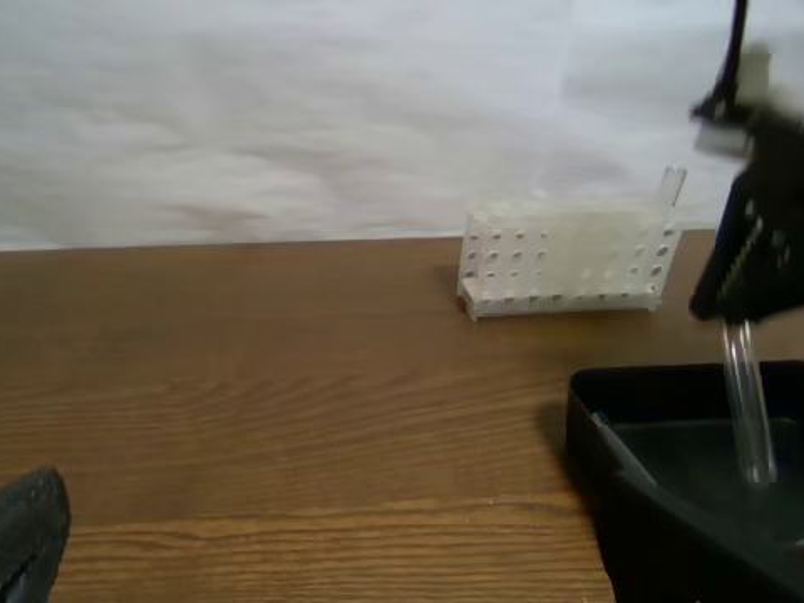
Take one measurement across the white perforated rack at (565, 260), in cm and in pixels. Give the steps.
Actual span ≈ 18.4 cm
Edges: (462, 250), (679, 237)
Apparent span = √((679 - 462)² + (250 - 237)²) = 217 px
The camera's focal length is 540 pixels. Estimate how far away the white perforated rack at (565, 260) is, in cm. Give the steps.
Distance from the camera = focal length × actual span / apparent span = 540 × 18.4 / 217 = 45.8 cm
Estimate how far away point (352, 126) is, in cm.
57.9
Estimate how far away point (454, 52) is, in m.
0.549
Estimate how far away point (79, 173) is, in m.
0.586
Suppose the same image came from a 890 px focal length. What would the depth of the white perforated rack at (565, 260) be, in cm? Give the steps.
Distance from the camera = focal length × actual span / apparent span = 890 × 18.4 / 217 = 75.5 cm
